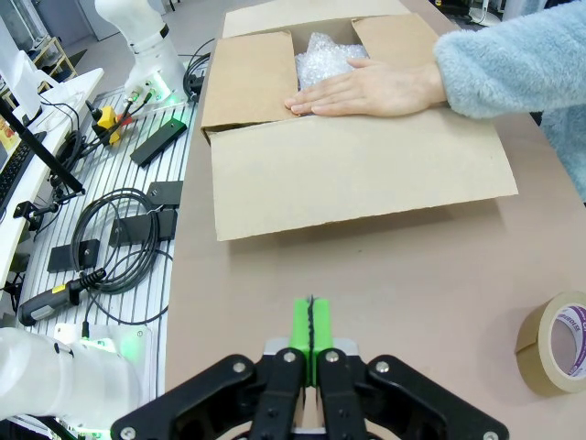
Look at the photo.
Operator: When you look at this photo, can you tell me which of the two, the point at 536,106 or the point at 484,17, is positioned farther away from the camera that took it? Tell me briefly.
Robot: That would be the point at 484,17.
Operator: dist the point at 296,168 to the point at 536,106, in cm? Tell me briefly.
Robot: ~27.7 centimeters
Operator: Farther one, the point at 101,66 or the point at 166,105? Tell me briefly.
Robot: The point at 101,66 is further.
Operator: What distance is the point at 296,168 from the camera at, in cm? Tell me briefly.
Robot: 31.9 centimeters or so.
